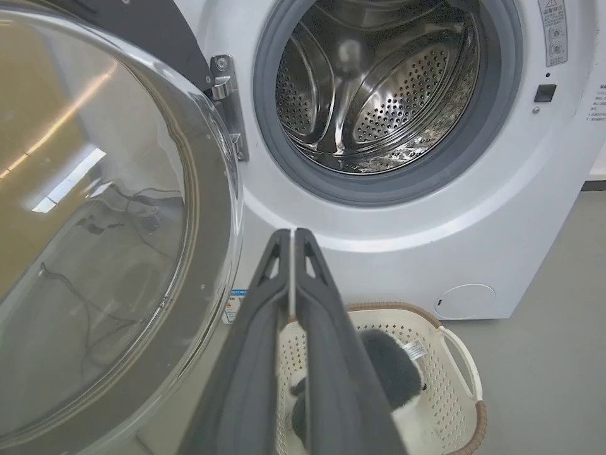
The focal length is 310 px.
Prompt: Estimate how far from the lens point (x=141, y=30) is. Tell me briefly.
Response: The range from the camera to point (x=141, y=30) is 24.3 cm.

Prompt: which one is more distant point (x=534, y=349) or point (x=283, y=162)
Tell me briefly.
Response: Checking point (x=534, y=349) against point (x=283, y=162), the farther from the camera turns out to be point (x=534, y=349).

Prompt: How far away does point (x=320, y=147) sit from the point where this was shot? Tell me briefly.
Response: Seen from the camera, point (x=320, y=147) lies at a depth of 83.9 cm.

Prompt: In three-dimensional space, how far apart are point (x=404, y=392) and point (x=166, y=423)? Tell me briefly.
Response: The Euclidean distance from point (x=404, y=392) to point (x=166, y=423) measures 40.8 cm.

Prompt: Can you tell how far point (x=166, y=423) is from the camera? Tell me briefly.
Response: From where the picture was taken, point (x=166, y=423) is about 53.3 cm away.

